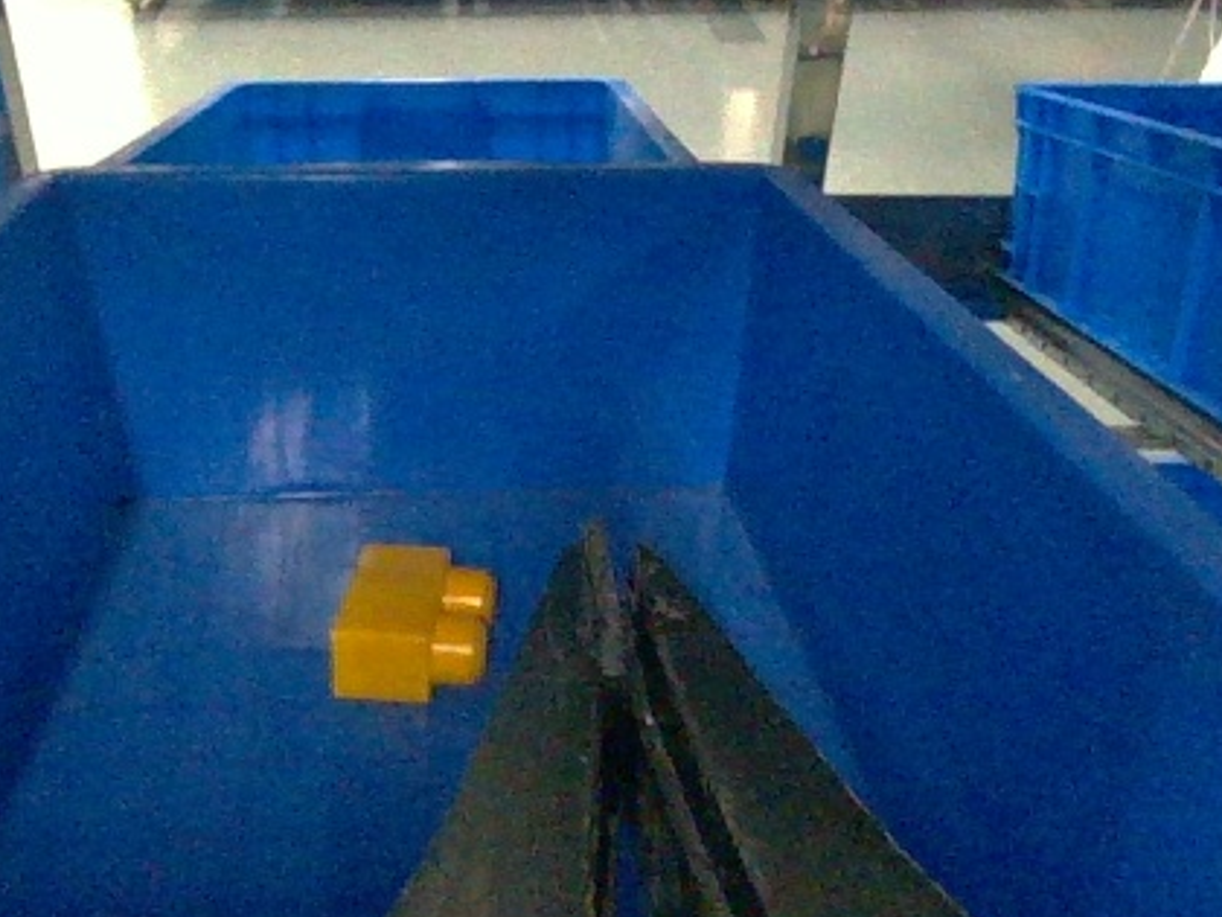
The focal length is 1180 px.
Question: As the frame is displayed, does the chunky yellow block @ (x=408, y=636) sit down or up from the blue bin @ (x=376, y=120)?
[A] up [B] down
Answer: B

Question: When the blue bin @ (x=376, y=120) is moved over to the chunky yellow block @ (x=408, y=636), does it end up farther from the camera or closer to it?
[A] farther [B] closer
Answer: B

Question: Is the chunky yellow block @ (x=408, y=636) thinner than 12 centimetres across?
[A] No [B] Yes
Answer: B

Question: which way should the chunky yellow block @ (x=408, y=636) move sideways to be horizontally centered in the image? select one please.
[A] right [B] left
Answer: A

Question: Select right or left: which way should the blue bin @ (x=376, y=120) move to be centred horizontally in this photo?
[A] left [B] right
Answer: B

